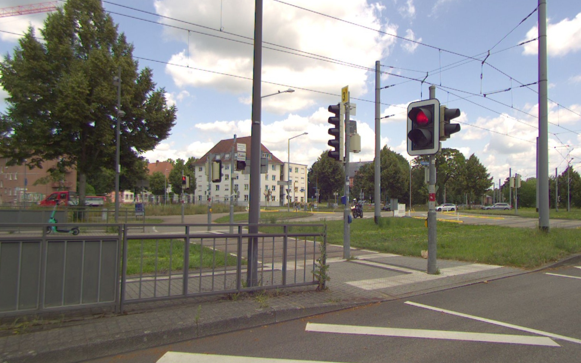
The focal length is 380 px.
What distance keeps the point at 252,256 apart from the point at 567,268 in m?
6.70

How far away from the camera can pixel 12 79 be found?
22.5 meters

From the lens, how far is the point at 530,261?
26.0 feet

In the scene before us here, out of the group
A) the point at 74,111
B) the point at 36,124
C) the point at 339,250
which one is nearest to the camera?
the point at 339,250

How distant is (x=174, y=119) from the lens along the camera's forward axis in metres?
26.3

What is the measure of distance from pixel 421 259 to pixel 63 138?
2452 cm

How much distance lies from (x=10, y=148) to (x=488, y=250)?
2674 cm

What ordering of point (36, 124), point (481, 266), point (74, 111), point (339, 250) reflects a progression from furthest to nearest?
point (36, 124) → point (74, 111) → point (339, 250) → point (481, 266)

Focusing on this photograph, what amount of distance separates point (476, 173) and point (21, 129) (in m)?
76.7

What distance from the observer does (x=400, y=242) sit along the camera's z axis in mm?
10978

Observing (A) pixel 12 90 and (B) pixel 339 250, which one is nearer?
(B) pixel 339 250

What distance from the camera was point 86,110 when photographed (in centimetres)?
2455

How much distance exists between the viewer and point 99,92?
22355 millimetres

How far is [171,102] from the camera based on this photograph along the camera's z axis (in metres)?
26.0

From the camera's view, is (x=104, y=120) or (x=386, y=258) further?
(x=104, y=120)

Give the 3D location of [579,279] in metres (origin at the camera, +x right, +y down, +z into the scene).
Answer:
(5.11, 1.66, 6.62)

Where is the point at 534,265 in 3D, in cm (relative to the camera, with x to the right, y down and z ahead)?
(501, 166, 773)

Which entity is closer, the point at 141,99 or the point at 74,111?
the point at 74,111

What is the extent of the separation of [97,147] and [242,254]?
20.3m

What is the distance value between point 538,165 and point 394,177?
5948 cm

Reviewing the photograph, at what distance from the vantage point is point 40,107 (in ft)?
75.4

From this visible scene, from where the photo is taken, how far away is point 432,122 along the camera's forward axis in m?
7.02

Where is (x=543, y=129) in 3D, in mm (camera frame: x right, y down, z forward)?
(9412, -1838, 14080)
